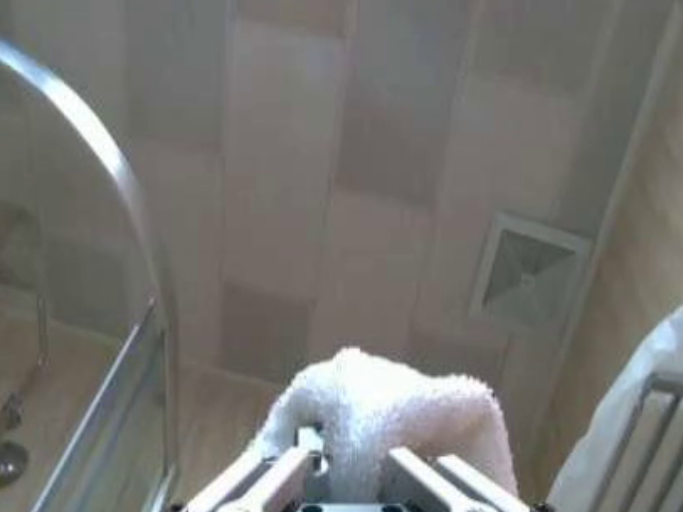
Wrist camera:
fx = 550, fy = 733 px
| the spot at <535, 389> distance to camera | 170.6cm |
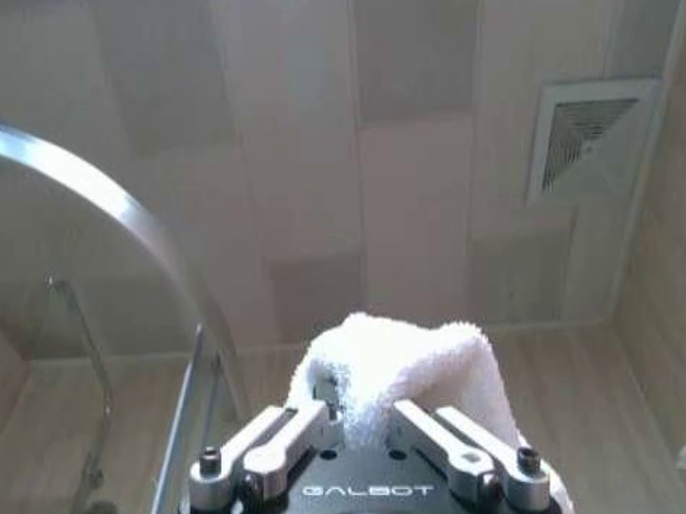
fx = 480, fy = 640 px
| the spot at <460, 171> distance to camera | 126.0cm |
